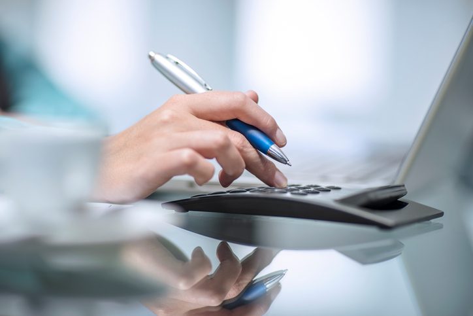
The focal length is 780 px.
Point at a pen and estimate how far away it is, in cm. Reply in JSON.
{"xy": [200, 86], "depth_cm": 55.7}
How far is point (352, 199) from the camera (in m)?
0.412
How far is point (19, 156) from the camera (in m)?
0.335
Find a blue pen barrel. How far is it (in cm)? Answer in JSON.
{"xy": [251, 135], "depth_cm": 50.6}
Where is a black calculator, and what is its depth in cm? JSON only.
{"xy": [315, 204], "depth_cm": 41.1}
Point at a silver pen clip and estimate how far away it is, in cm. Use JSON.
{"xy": [188, 70], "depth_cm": 56.5}
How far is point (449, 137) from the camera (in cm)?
55.8
